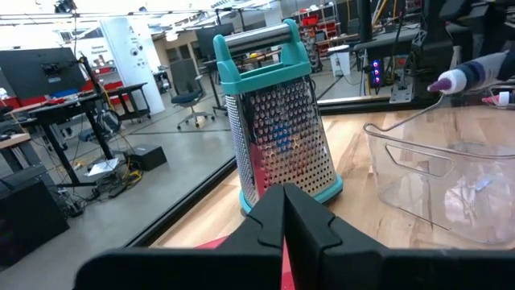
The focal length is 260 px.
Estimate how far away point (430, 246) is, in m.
0.271
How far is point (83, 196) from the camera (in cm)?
271.2
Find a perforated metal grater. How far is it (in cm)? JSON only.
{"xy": [282, 148], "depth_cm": 33.4}
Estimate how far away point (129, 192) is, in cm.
259.2
